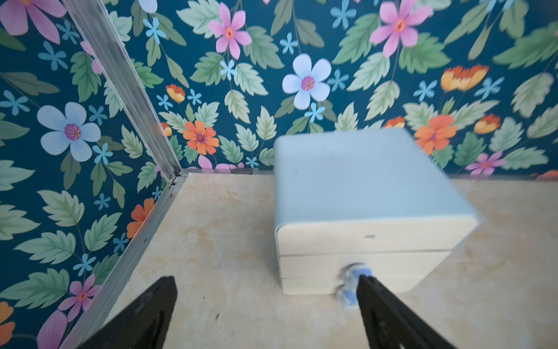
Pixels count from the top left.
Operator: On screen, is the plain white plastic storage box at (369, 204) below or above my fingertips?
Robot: above
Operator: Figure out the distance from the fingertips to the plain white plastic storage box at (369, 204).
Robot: 11.0cm
